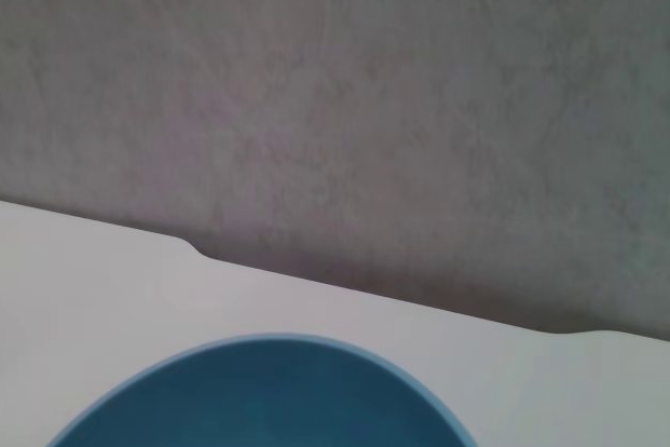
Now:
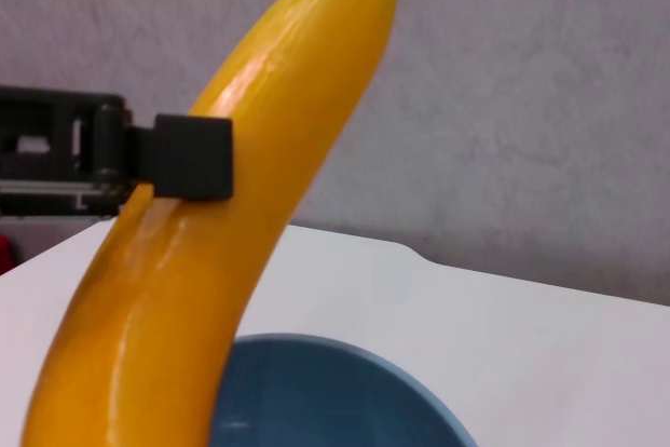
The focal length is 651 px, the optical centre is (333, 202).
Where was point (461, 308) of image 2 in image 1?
[222, 301]
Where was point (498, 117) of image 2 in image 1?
[269, 121]
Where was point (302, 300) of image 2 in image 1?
[64, 291]
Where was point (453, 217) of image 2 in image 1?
[230, 214]
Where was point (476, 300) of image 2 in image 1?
[238, 294]
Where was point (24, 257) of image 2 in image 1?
out of view
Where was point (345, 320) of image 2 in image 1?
[105, 311]
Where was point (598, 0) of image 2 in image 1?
[350, 22]
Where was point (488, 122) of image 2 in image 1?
[260, 125]
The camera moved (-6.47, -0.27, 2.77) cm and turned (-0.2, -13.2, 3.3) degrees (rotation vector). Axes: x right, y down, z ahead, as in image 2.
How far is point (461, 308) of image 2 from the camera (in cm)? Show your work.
Match in image 1: (222, 301)
Lens distortion: small
Without the rotation = (222, 301) rotated by (0.2, 13.2, -3.3) degrees = (379, 299)
Parallax in x = 379 - 461 = -82 px
Pixels from centre = 379 - 333 = 46 px
Depth = (focal length · move right - pixels from centre · move ahead) / parallax = (651 · (-6.47) - 46 · 2.77) / (-82) = (-4211.97 - 127.42) / (-82) = -4339.39 / (-82) = 52.9 cm
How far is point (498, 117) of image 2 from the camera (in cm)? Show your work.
Match in image 1: (269, 121)
Lens distortion: small
Without the rotation = (269, 121) rotated by (0.2, 13.2, -3.3) degrees = (415, 118)
Parallax in x = 415 - 498 = -83 px
Pixels from centre = 415 - 333 = 82 px
Depth = (focal length · move right - pixels from centre · move ahead) / parallax = (651 · (-6.47) - 82 · 2.77) / (-83) = (-4211.97 - 227.14) / (-83) = -4439.11 / (-83) = 53.5 cm
